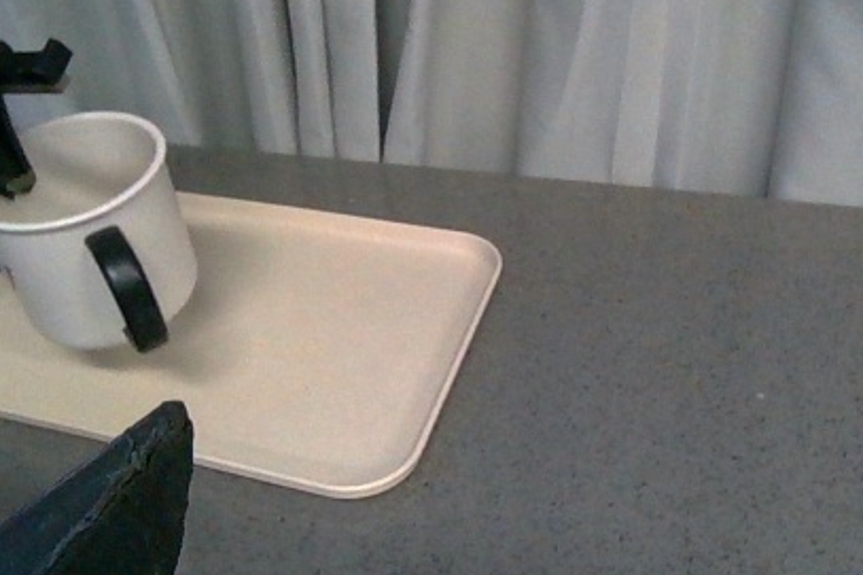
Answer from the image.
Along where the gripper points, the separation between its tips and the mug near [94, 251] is 25.8 cm.
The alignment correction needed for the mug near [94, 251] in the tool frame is 18.4 cm left and 12.9 cm down.
